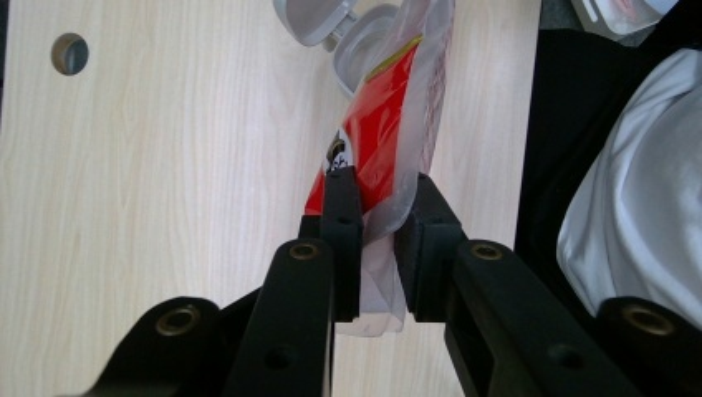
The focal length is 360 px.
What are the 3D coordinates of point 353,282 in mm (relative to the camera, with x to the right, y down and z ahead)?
(1, 20, 87)

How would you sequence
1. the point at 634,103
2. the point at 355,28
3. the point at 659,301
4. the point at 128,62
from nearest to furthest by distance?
the point at 355,28 → the point at 659,301 → the point at 634,103 → the point at 128,62

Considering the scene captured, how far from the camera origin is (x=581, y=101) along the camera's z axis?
1.358 feet

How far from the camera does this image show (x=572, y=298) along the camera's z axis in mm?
406

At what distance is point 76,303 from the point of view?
1.369ft

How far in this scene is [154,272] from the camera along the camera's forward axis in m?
0.405

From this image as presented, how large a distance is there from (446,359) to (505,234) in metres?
0.142

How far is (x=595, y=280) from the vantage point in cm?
36.1

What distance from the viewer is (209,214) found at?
0.396m

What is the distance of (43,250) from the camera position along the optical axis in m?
0.422

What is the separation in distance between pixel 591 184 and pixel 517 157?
0.106 meters

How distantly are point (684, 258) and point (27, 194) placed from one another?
67.4 centimetres

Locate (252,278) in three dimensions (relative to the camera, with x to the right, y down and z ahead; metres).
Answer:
(-0.107, 0.087, 0.391)

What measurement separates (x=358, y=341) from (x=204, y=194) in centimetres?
23.1

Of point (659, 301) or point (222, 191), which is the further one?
point (222, 191)

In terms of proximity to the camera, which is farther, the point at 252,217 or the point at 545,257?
the point at 545,257

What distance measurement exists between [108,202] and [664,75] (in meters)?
0.613

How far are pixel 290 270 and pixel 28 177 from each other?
51.2 cm

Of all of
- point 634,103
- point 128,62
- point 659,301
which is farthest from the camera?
point 128,62

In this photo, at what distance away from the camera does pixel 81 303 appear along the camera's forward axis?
0.416m

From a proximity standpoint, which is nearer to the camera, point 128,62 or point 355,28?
point 355,28

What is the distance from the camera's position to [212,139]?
15.52 inches

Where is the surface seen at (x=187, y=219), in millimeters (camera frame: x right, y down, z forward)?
(-181, 23, 399)
